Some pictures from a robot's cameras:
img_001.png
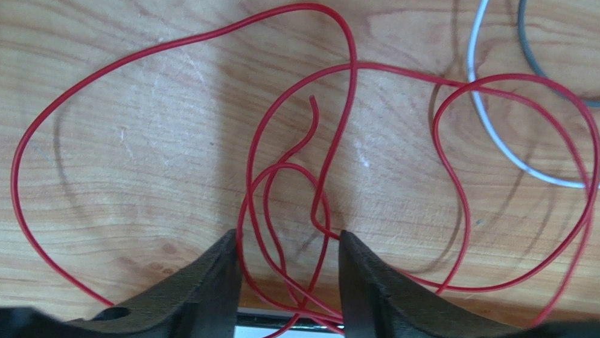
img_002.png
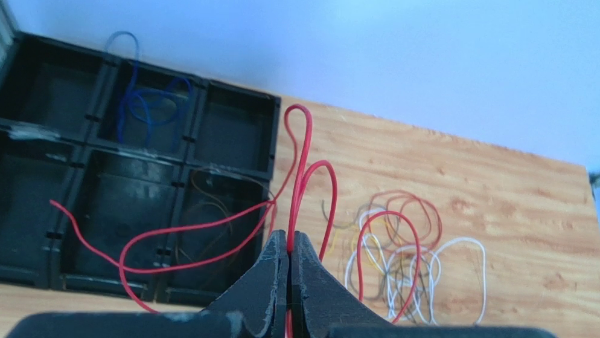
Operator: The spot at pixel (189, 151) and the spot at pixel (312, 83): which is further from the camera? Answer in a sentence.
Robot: Measured from the camera, the farther of the spot at pixel (189, 151) and the spot at pixel (312, 83) is the spot at pixel (312, 83).
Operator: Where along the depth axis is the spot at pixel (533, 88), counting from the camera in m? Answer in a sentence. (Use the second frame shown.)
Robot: The spot at pixel (533, 88) appears at a camera distance of 0.655m.
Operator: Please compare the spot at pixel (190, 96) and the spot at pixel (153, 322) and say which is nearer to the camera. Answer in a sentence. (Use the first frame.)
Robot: Between the spot at pixel (190, 96) and the spot at pixel (153, 322), the one more in the foreground is the spot at pixel (153, 322).
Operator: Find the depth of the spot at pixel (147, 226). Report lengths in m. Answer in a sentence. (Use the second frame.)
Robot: The camera is separated from the spot at pixel (147, 226) by 0.543m.
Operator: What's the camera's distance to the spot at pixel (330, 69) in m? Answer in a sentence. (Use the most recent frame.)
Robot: The distance between the lens and the spot at pixel (330, 69) is 0.640m.
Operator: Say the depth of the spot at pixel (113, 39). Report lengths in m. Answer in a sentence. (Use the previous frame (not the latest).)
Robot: The spot at pixel (113, 39) appears at a camera distance of 0.121m.
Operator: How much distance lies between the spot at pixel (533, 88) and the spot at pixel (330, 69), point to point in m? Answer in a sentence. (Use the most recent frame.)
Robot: The distance separating the spot at pixel (533, 88) and the spot at pixel (330, 69) is roughly 0.335m.
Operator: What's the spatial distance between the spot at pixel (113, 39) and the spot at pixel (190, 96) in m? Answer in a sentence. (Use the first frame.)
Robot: A string stretched from the spot at pixel (113, 39) to the spot at pixel (190, 96) would measure 0.028m.
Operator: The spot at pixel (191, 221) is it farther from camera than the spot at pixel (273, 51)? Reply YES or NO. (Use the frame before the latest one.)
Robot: YES
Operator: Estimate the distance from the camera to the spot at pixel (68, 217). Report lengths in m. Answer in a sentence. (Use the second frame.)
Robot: The photo places the spot at pixel (68, 217) at a depth of 0.445m.
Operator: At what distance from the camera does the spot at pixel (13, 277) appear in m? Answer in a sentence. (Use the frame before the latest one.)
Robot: From where the picture was taken, the spot at pixel (13, 277) is about 0.154m away.
